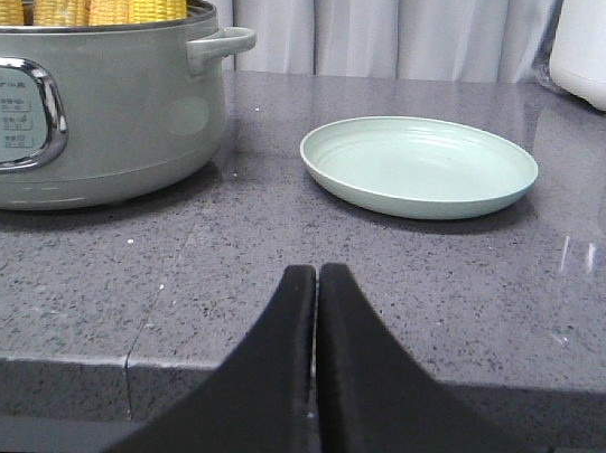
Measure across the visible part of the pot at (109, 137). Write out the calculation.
Actual size: about 12.1 cm
Edge pixels: (97, 26), (117, 201)
Size in the image = sqrt((117 - 97)^2 + (201 - 26)^2) = 176 px
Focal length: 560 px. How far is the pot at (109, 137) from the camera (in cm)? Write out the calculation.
Distance from the camera = focal length * actual size / size in the image = 560 * 12.1 / 176 = 38.5 cm
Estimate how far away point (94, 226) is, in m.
0.39
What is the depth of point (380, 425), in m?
0.06
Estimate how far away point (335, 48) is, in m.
0.87
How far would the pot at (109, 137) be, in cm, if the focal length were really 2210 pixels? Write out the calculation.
Distance from the camera = focal length * actual size / size in the image = 2210 * 12.1 / 176 = 151.9 cm
